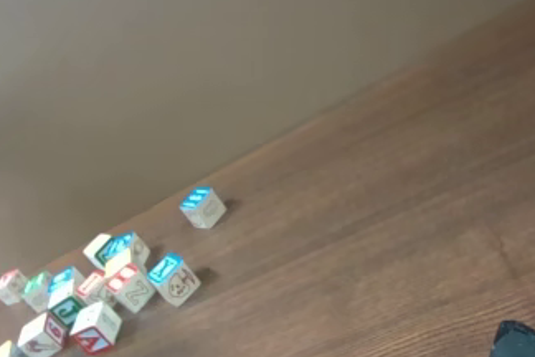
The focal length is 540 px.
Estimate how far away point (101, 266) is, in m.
0.579
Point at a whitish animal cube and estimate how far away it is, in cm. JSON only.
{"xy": [94, 333], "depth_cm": 46.6}
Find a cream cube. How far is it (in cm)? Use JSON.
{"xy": [40, 342], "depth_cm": 51.4}
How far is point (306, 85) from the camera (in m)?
0.613
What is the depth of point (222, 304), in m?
0.433
